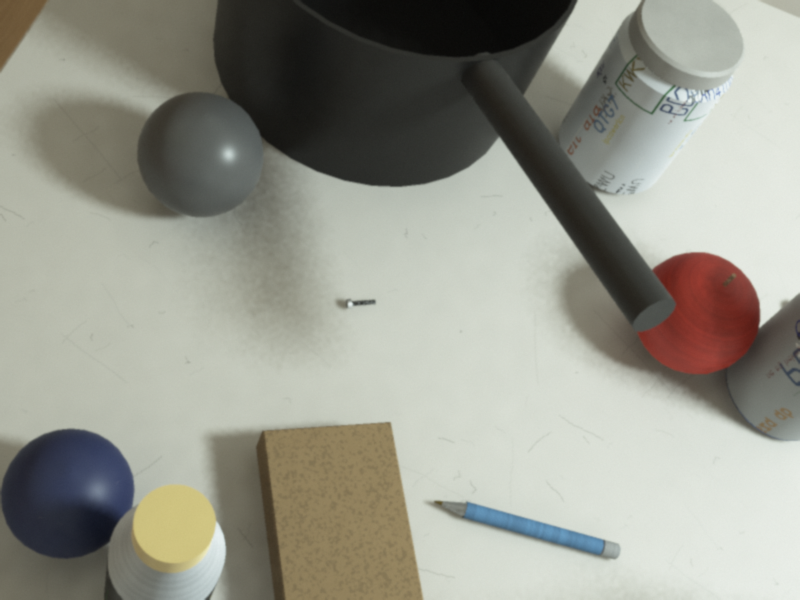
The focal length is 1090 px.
1. Between the ball at <66, 493> and the bottle at <166, 548>, which is at greater depth?
The ball
2. How far does the pen at <534, 528> lie from the point of view of this shot? A rough figure will do.
22 inches
3. How far into the scene is the surface at <660, 75>, counting from the camera? A rough figure will do.
24 inches
4. How far is the surface at <737, 554> from me, looking through this camera? A rough figure will do.
23 inches
5. the jar at <651, 92> further than 30 inches from cam
No
6. Do you think the surface at <569, 147> or the surface at <204, 395> is closer to the camera?
The surface at <204, 395>
